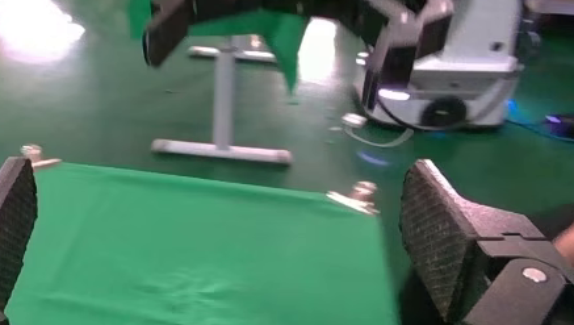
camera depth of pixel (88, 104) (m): 2.75
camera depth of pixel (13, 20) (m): 3.53
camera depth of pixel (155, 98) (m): 2.87
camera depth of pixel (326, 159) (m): 2.50
